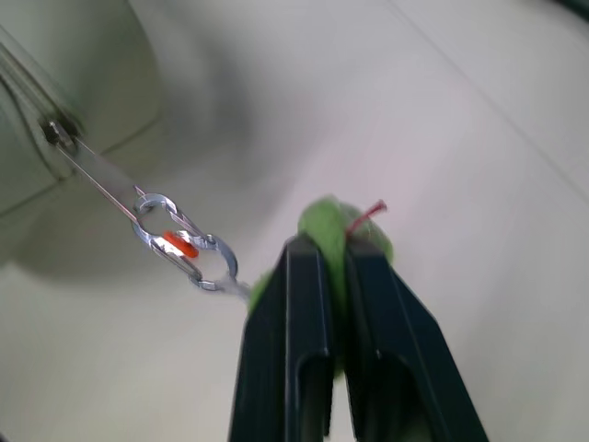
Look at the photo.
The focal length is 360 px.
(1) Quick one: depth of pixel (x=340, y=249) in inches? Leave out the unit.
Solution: 3.1
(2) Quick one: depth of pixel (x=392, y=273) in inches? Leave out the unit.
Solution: 2.8
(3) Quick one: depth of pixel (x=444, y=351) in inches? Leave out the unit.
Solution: 2.5
